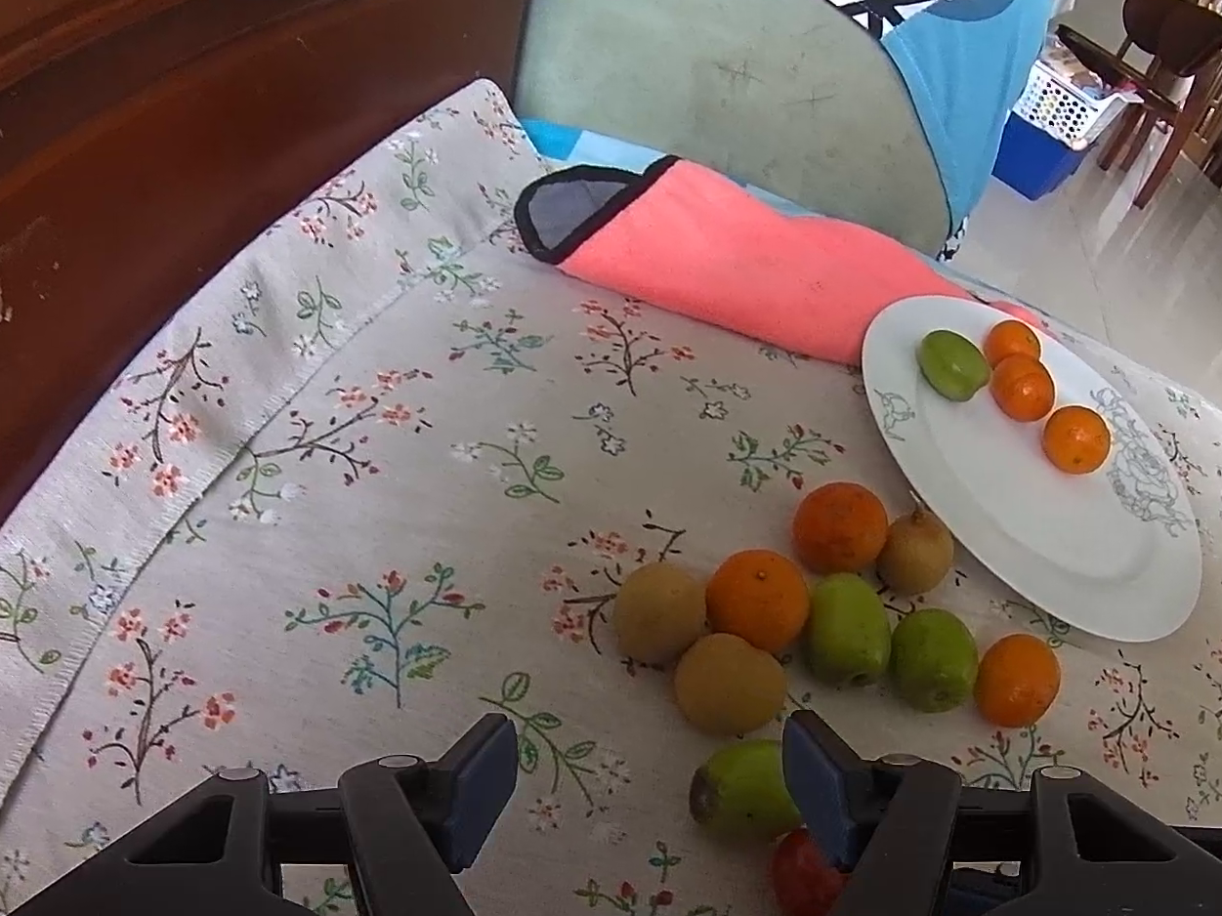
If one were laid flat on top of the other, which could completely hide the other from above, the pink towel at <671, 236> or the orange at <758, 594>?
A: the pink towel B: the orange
A: the pink towel
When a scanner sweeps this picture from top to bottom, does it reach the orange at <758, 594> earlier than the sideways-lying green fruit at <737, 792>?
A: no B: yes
B: yes
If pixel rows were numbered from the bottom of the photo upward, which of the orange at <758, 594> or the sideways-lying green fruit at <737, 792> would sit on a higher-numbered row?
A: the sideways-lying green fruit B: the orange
B: the orange
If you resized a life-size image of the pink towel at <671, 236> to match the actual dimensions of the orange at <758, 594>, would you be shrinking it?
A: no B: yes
B: yes
